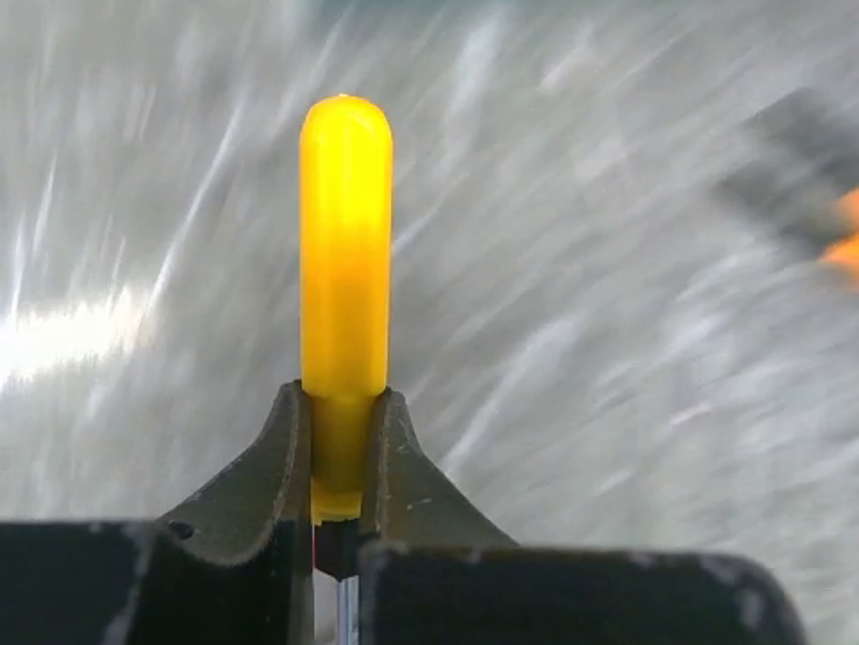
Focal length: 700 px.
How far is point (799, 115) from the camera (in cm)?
33.5
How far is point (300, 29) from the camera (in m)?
0.265
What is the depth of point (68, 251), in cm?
23.8
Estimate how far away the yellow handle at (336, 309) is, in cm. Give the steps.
Real size ≈ 1.6 cm
Edge pixels: (300, 309), (388, 309)
Size in pixels = 388 - 300 = 88 px
Distance = focal length * real size / size in pixels = 700 * 1.6 / 88 = 12.7 cm
